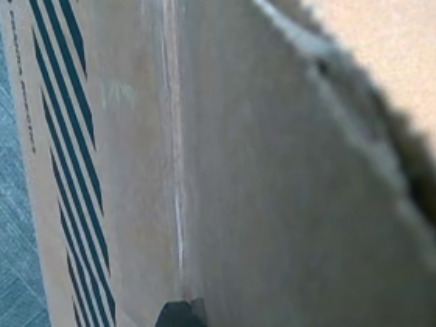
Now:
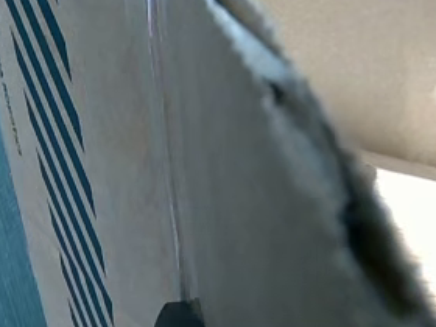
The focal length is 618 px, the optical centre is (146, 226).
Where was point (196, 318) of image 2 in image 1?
on the gripper
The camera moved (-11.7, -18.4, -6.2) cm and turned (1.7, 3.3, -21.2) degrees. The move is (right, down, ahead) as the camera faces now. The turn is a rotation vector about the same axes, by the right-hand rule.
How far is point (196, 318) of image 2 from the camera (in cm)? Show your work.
Same point in image 1: it moves with the camera, so can't triangulate
Estimated depth ≈ 9.6 cm
